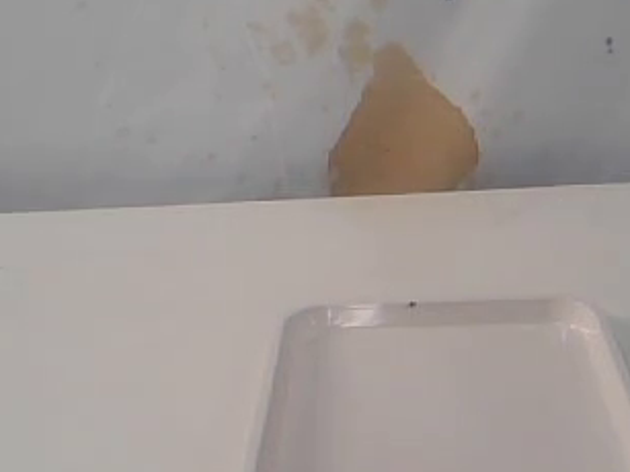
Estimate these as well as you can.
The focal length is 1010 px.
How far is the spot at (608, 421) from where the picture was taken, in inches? The spot at (608, 421) sits 18.0 inches from the camera.
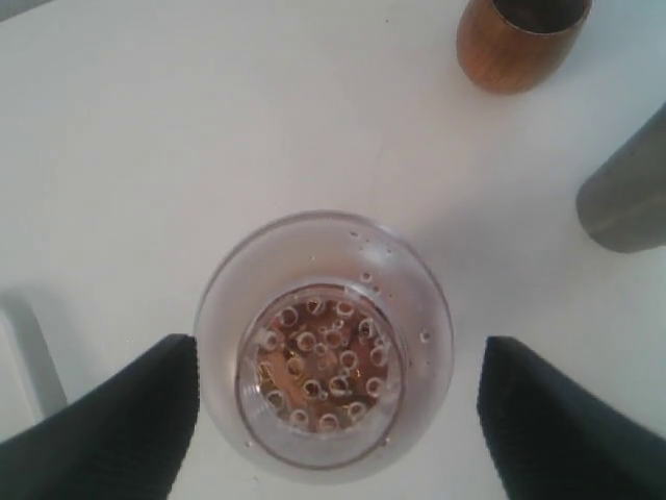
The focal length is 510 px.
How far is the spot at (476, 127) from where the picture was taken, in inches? The spot at (476, 127) sits 15.1 inches from the camera.
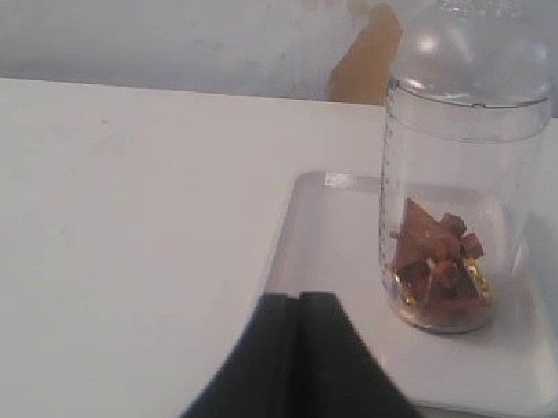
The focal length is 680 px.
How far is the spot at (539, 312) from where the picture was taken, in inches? The spot at (539, 312) sits 16.7 inches from the camera.
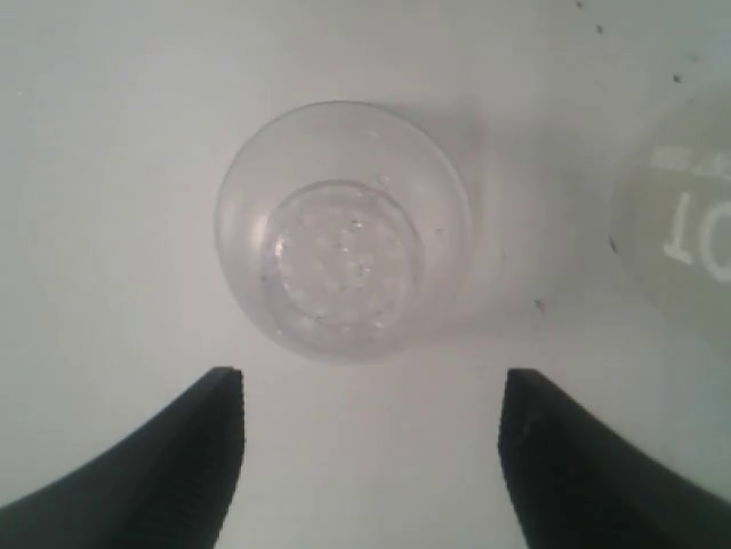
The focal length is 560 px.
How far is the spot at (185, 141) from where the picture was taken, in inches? The spot at (185, 141) sits 8.1 inches from the camera.
